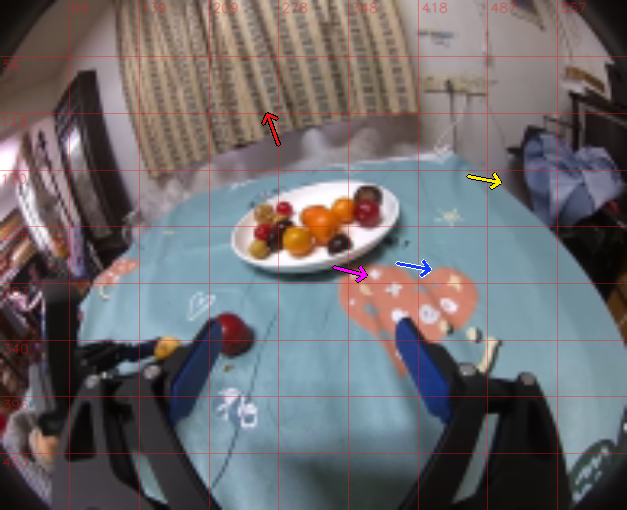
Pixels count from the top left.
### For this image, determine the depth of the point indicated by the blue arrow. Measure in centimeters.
24.2

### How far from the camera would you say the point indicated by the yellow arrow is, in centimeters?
92.9

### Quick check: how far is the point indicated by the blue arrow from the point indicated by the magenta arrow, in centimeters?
7.3

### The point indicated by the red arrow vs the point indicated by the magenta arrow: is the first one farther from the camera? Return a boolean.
True

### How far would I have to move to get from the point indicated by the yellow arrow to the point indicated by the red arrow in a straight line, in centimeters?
119.0

